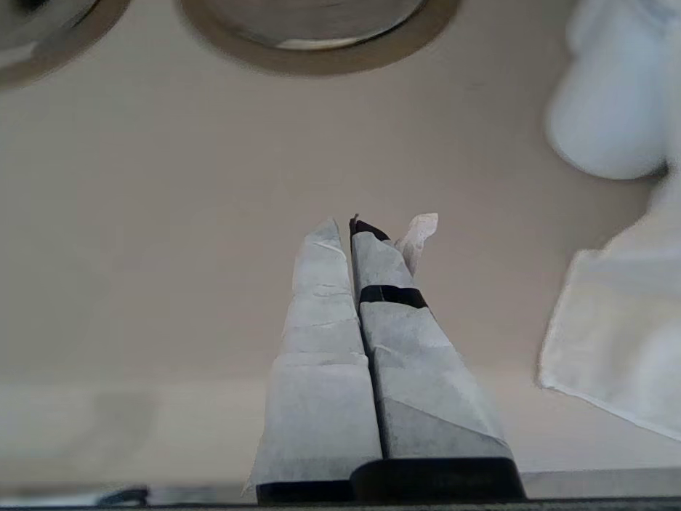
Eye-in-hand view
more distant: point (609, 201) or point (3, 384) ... Point (609, 201).
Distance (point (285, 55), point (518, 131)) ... 22.1 cm.
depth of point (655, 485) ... 28.8 cm.
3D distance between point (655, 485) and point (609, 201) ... 20.0 cm.
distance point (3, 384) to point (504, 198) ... 39.7 cm.
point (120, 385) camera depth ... 32.2 cm.
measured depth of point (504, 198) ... 37.6 cm.
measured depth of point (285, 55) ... 44.0 cm.
